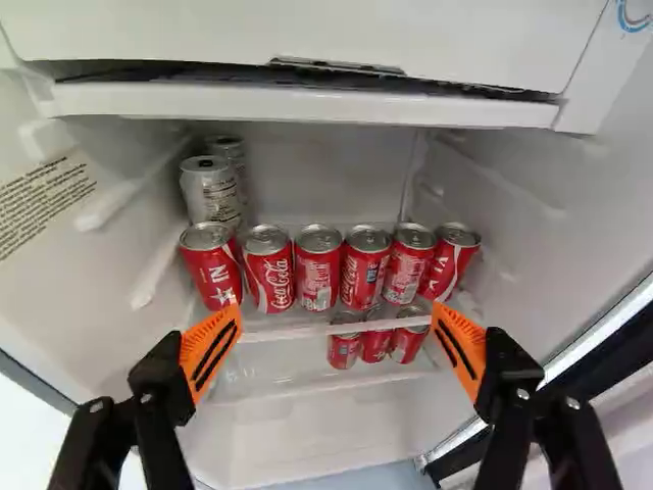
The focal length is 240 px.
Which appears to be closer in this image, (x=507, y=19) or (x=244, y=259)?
(x=507, y=19)

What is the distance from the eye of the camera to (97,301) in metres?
0.174

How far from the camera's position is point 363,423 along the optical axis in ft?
1.713

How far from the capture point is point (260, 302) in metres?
0.291

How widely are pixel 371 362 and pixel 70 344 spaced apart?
39.5 cm

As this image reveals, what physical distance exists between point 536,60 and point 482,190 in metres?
0.177

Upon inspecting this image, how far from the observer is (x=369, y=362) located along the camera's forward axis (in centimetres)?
43.8

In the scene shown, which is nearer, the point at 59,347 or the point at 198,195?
the point at 59,347

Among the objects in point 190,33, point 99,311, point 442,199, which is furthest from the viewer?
point 442,199

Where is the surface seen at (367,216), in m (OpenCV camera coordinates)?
(0.068, -0.086, 0.537)

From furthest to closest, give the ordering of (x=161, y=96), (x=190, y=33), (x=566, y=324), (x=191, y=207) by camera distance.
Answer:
(x=191, y=207) → (x=566, y=324) → (x=161, y=96) → (x=190, y=33)

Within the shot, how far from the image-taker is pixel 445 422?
0.432m

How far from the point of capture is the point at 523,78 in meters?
0.159

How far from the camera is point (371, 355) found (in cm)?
42.3

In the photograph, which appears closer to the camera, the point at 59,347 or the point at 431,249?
the point at 59,347

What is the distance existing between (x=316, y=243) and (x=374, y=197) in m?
0.286

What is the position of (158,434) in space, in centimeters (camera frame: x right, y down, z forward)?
(-6.7, 6.7, 8.9)

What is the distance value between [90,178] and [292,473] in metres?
0.567

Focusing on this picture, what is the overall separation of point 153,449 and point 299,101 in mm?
184

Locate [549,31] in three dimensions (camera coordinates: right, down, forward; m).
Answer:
(0.131, -0.138, 0.142)

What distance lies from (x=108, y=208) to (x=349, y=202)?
1.283ft

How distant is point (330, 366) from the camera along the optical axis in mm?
430

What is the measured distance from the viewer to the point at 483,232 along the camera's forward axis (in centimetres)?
31.8
